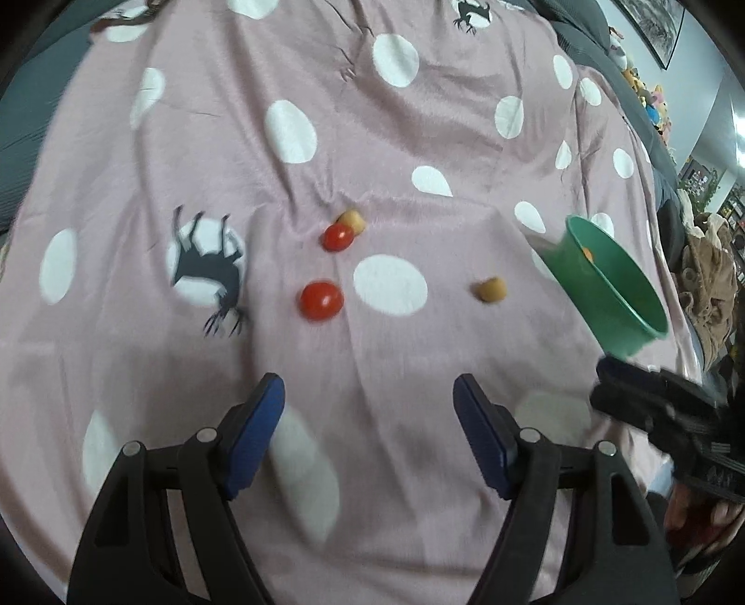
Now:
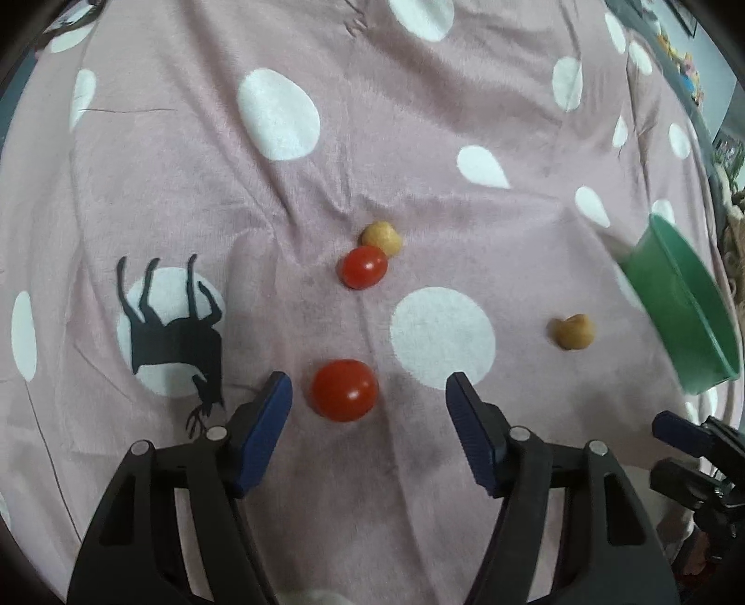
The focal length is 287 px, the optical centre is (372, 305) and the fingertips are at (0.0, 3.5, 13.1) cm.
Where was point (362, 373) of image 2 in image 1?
[332, 291]
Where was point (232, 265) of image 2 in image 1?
[252, 225]
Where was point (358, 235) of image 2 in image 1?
[335, 219]
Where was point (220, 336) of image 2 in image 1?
[238, 270]
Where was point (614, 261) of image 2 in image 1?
[532, 247]
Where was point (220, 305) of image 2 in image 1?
[242, 249]
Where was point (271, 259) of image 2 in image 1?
[279, 223]
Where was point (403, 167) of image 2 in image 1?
[371, 176]
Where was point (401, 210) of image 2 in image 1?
[366, 204]
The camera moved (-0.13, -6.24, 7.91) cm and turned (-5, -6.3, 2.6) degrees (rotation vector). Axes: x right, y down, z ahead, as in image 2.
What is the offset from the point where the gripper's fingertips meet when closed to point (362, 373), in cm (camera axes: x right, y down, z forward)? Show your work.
Match in image 1: (332, 291)
Lens distortion: small
Without the rotation = (332, 291) rotated by (5, 6.3, -2.6) degrees = (362, 267)
Shift in y = 267 − 373 = -106 px
Pixels from centre = 267 − 305 = -38 px
Depth = (focal length × move down − pixels from centre × move ahead) ÷ shift = (287 × (-6.24) − (-38) × 7.91) ÷ (-106) = (-1790.88 − (-300.58)) ÷ (-106) = -1490.3 ÷ (-106) = 14.1 cm
Right of the camera = (x − centre x) × depth ÷ focal length = (362 − 372) × 14.1 ÷ 287 = -0.5 cm
Down from the camera = (y − centre y) × depth ÷ focal length = (373 − 305) × 14.1 ÷ 287 = 3.3 cm
Offset = (right, down, depth) − fingertips = (-0.5, 3.3, 14.1) − (0.0, 3.5, 13.1) = (-0.5, -0.2, 1.0) cm
Is that point where the fingertips would close? maybe
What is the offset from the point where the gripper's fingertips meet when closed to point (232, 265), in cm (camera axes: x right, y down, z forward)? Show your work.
Match in image 1: (252, 225)
Lens distortion: too large to triangulate
Depth ≈ 14.2 cm
Right of the camera ≈ -7.6 cm
Down from the camera ≈ -2.2 cm
Offset = (right, down, depth) − fingertips = (-7.6, -2.2, 14.2) − (0.0, 3.5, 13.1) = (-7.6, -5.7, 1.1) cm
Is that point where the fingertips would close? no
